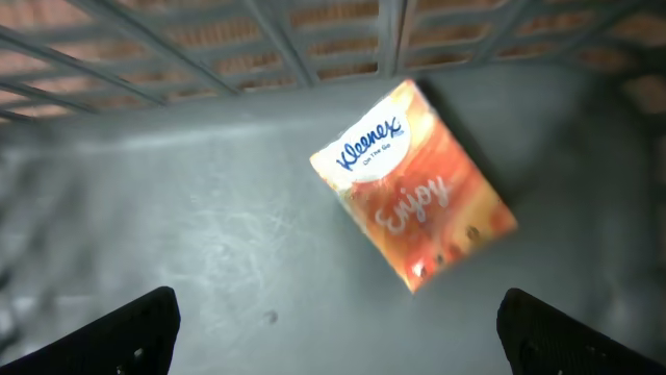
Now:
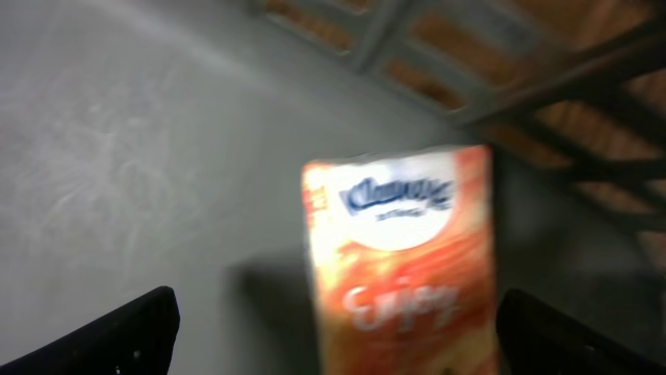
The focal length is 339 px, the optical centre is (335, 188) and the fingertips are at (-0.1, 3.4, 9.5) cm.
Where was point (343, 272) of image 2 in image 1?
[364, 205]
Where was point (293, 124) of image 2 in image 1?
[297, 138]
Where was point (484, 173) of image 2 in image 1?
[416, 95]
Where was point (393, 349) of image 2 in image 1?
[423, 234]
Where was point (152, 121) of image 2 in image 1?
[224, 187]
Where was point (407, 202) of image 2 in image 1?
[378, 142]
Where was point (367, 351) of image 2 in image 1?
[409, 243]
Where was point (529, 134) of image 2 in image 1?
[430, 55]
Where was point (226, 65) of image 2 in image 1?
[242, 131]
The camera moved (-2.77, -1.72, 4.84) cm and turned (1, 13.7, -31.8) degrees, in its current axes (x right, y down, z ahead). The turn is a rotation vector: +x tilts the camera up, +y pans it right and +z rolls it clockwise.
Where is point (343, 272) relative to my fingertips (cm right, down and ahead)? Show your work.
Match in image 1: (364, 205)
Lens distortion: small
Corrected for the turn = (364, 205) rotated by (-1, -13.7, 31.8) degrees = (271, 202)
Shift in x = 271 - 343 = -72 px
Pixels from centre = 271 - 335 = -64 px
Depth = (focal length · move right - pixels from centre · move ahead) / shift = (339 · (-2.77) - (-64) · 4.84) / (-72) = (-939.03 - (-309.76)) / (-72) = -629.27 / (-72) = 8.7 cm
Right of the camera = (x - centre x) · depth / focal length = (343 - 335) · 8.7 / 339 = 0.2 cm
Down from the camera = (y - centre y) · depth / focal length = (272 - 188) · 8.7 / 339 = 2.2 cm
From the fingertips = (right, down, depth) - fingertips = (0.2, 2.2, 8.7) - (-0.1, 3.4, 9.5) = (0.3, -1.2, -0.8) cm
Between the fingers? maybe
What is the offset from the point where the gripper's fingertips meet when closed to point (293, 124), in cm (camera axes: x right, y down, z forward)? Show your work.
Match in image 1: (297, 138)
Lens distortion: small
Corrected for the turn = (297, 138) rotated by (-1, -13.7, 31.8) degrees = (248, 106)
Shift in x = 248 - 293 = -45 px
Pixels from centre = 248 - 335 = -87 px
Depth = (focal length · move right - pixels from centre · move ahead) / shift = (339 · (-2.77) - (-87) · 4.84) / (-45) = (-939.03 - (-421.08)) / (-45) = -517.95 / (-45) = 11.5 cm
Right of the camera = (x - centre x) · depth / focal length = (293 - 335) · 11.5 / 339 = -1.4 cm
Down from the camera = (y - centre y) · depth / focal length = (124 - 188) · 11.5 / 339 = -2.2 cm
From the fingertips = (right, down, depth) - fingertips = (-1.4, -2.2, 11.5) - (-0.1, 3.4, 9.5) = (-1.3, -5.6, 2.0) cm
Between the fingers? no
